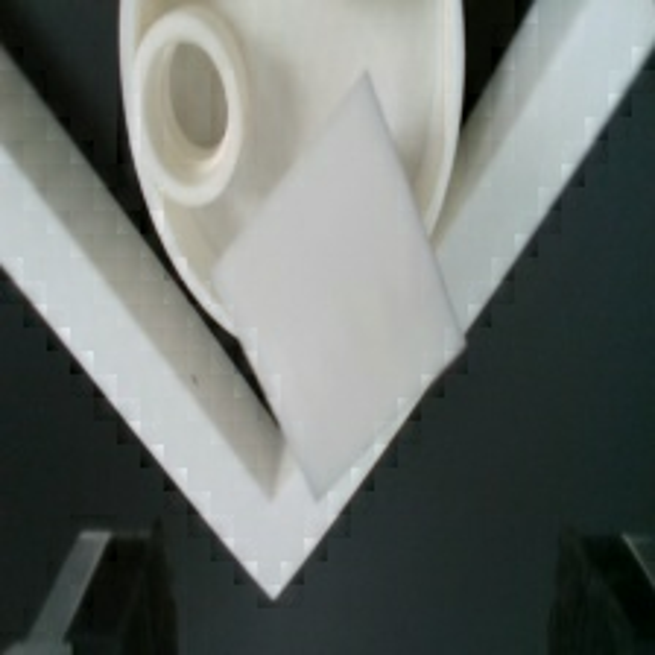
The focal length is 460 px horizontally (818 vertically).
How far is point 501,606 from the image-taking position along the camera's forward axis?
227mm

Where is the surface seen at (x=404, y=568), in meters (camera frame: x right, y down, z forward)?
(0.035, 0.066, 0.220)

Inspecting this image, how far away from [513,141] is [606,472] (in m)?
0.12

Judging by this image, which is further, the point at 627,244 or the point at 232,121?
the point at 627,244

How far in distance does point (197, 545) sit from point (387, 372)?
0.500 feet

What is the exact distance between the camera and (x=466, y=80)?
167 millimetres

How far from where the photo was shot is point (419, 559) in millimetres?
219

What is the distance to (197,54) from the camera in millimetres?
157

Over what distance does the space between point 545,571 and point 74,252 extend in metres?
0.21

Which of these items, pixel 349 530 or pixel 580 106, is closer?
pixel 580 106

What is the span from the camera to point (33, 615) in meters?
0.22

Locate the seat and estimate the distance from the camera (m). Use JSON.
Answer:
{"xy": [270, 118], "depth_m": 0.161}

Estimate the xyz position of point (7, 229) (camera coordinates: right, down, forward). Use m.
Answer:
(-0.103, -0.016, 0.146)

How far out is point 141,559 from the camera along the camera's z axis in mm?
75

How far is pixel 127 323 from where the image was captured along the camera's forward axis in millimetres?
155

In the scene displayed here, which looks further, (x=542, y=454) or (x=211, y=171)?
(x=542, y=454)

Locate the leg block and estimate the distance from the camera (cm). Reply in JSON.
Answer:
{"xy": [340, 282], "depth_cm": 8.8}

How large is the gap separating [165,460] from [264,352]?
0.10m

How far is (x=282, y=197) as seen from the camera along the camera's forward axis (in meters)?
0.08
